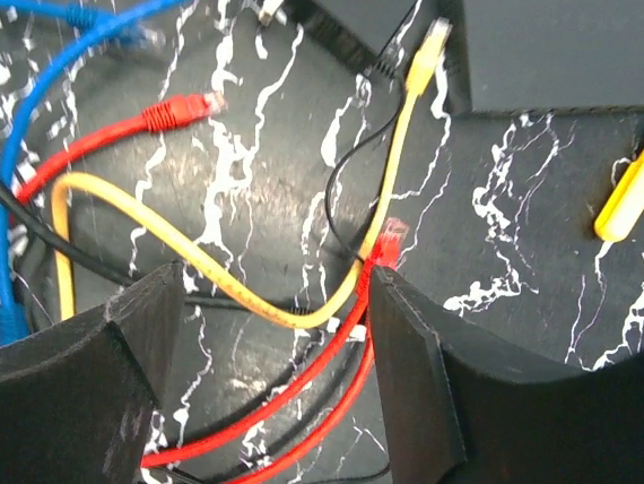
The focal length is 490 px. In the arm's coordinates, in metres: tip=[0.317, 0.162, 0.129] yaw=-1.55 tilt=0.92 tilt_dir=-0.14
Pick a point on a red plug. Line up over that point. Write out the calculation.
Red plug: pixel (183, 110)
Spot straight below the gripper: (238, 258)
Error right in the image ≈ -0.028 m
Error up in the image ≈ 0.075 m
Image right, in the arm's axes = (cos(yaw), sin(yaw)) = (cos(-1.55), sin(-1.55)) = (0.021, -1.000)
Image up, in the arm's axes = (-sin(yaw), cos(yaw)) = (1.000, 0.021)
Move = error right × image right + error up × image up = -0.028 × (0.021, -1.000) + 0.075 × (1.000, 0.021) = (0.074, 0.030) m
Goal = tip + move = (0.317, 0.162) + (0.074, 0.030) = (0.391, 0.192) m
Distance to move = √(0.074² + 0.030²) = 0.080 m
Lined up before moving (within 0.02 m)? 0.080 ≥ 0.02, so no
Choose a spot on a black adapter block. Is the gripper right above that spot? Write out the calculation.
Black adapter block: pixel (566, 9)
Spot straight below the gripper: (238, 258)
Error right in the image ≈ 0.188 m
Error up in the image ≈ 0.140 m
Image right, in the arm's axes = (cos(yaw), sin(yaw)) = (cos(-1.55), sin(-1.55)) = (0.021, -1.000)
Image up, in the arm's axes = (-sin(yaw), cos(yaw)) = (1.000, 0.021)
Move = error right × image right + error up × image up = 0.188 × (0.021, -1.000) + 0.140 × (1.000, 0.021) = (0.144, -0.185) m
Goal = tip + move = (0.317, 0.162) + (0.144, -0.185) = (0.461, -0.023) m
Distance to move = √(0.144² + (-0.185)²) = 0.234 m
Lined up (within 0.02 m)? 0.234 ≥ 0.02, so no
